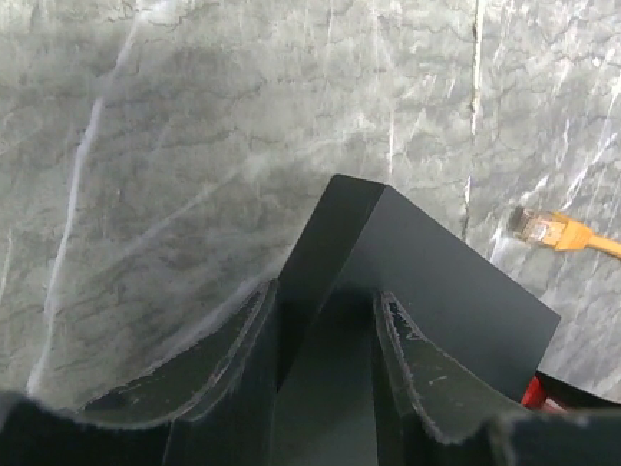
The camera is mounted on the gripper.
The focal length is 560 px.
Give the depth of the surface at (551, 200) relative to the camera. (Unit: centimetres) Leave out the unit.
22.0
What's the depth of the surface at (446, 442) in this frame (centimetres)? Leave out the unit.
4.6
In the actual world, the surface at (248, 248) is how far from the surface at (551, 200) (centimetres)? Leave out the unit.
13.2
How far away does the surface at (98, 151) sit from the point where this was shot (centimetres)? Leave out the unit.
13.2
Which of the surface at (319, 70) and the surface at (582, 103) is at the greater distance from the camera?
surface at (582, 103)
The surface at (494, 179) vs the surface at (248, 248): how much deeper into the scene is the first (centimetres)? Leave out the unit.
4.5
